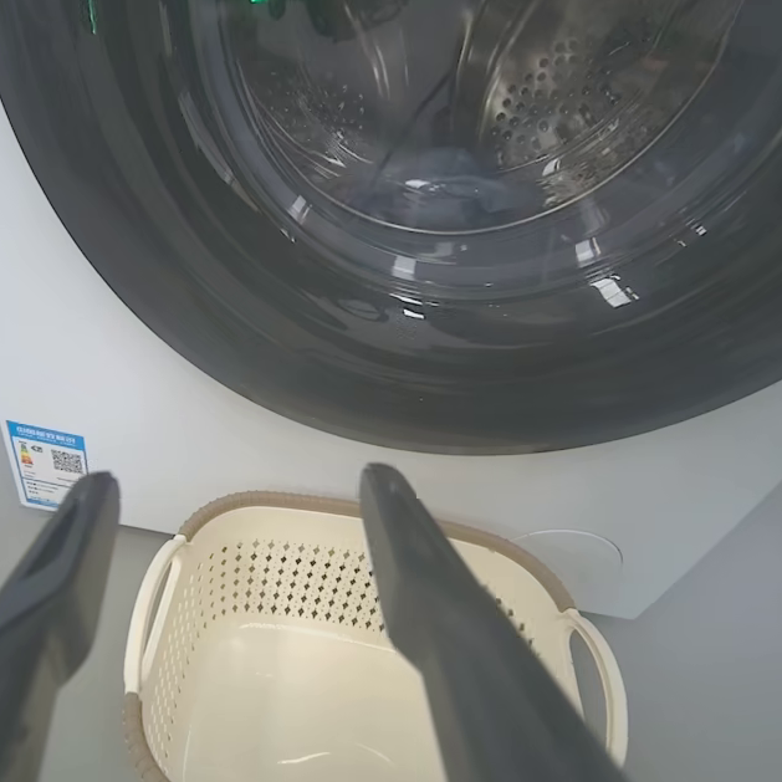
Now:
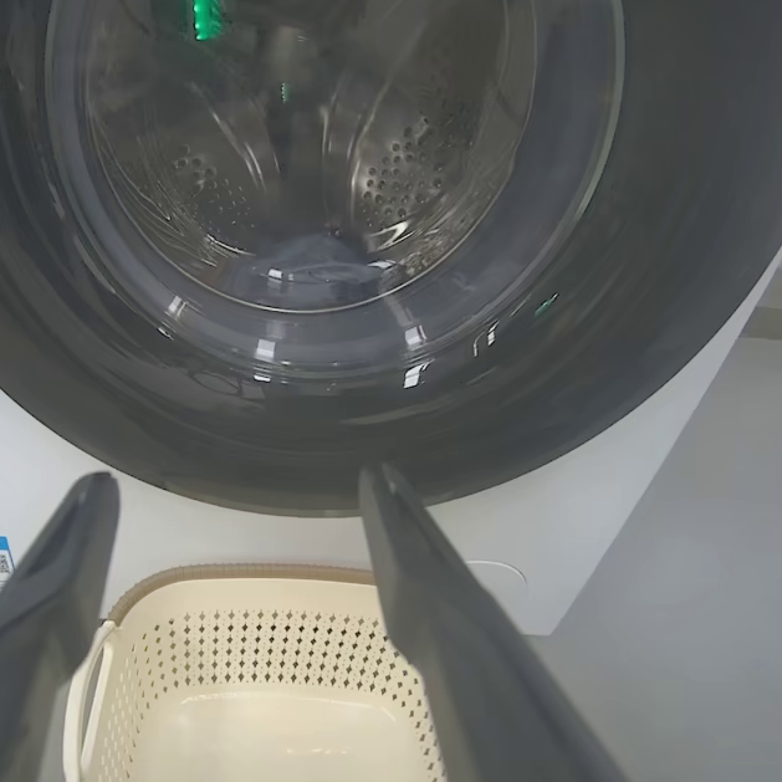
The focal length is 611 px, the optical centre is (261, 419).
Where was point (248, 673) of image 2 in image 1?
[308, 609]
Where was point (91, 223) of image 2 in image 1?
[214, 102]
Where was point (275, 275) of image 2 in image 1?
[407, 185]
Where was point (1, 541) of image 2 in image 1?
[78, 440]
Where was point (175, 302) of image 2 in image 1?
[298, 206]
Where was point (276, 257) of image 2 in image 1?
[401, 169]
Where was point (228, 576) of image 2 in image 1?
[304, 508]
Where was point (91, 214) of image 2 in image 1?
[215, 92]
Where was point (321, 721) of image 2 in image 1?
[377, 668]
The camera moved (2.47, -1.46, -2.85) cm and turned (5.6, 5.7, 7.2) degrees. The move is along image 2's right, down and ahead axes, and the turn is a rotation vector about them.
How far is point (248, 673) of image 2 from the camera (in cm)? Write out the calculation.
In image 1: (308, 609)
Lens distortion: small
Without the rotation = (308, 609) rotated by (-5.6, -5.7, -7.2) degrees = (276, 672)
Disparity in x = 276 - 248 = 28 px
Pixels from centre = 276 - 261 = 15 px
Depth = (focal length * move right - pixels from centre * move ahead) / disparity = (611 * 2.47 - 15 * (-2.85)) / 28 = (1509.17 - (-42.75)) / 28 = 1551.92 / 28 = 55.4 cm
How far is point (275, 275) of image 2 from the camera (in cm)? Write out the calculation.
In image 1: (407, 185)
Lens distortion: small
Without the rotation = (407, 185) rotated by (-5.6, -5.7, -7.2) degrees = (315, 242)
Disparity in x = 315 - 275 = 40 px
Pixels from centre = 315 - 261 = 54 px
Depth = (focal length * move right - pixels from centre * move ahead) / disparity = (611 * 2.47 - 54 * (-2.85)) / 40 = (1509.17 - (-153.9)) / 40 = 1663.07 / 40 = 41.6 cm
